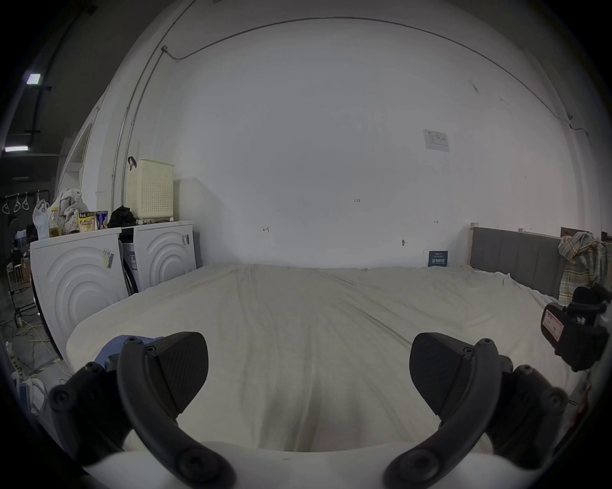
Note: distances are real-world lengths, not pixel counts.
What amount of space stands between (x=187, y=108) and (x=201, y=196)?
3.404 ft

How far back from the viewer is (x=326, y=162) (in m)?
1.158

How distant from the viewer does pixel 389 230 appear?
1.166m

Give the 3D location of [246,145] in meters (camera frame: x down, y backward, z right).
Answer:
(-0.767, -1.211, -0.459)

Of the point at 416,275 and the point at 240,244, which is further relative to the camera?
the point at 240,244

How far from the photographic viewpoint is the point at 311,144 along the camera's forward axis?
3.772 ft

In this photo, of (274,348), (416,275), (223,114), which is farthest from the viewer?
(223,114)

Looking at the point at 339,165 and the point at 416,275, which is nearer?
the point at 416,275

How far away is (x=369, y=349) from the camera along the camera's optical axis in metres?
0.398

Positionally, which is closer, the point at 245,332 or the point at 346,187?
the point at 245,332

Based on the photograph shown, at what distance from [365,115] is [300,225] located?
96.4cm

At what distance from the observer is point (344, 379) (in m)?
0.312

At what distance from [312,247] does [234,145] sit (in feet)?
3.313

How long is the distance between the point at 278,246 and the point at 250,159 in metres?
0.693

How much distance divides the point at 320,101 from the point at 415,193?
3.197ft

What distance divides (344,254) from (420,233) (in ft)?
1.905

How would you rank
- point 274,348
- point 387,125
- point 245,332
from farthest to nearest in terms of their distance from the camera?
1. point 387,125
2. point 245,332
3. point 274,348

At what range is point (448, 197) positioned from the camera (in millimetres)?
1059

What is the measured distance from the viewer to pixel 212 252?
4.536 ft

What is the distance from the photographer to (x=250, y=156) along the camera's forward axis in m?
1.220

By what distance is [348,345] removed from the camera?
0.421 meters

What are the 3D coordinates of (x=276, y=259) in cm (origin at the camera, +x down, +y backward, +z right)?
(10.8, -130.5, -21.8)

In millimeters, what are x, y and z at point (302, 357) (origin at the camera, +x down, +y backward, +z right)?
(271, -386, -8)
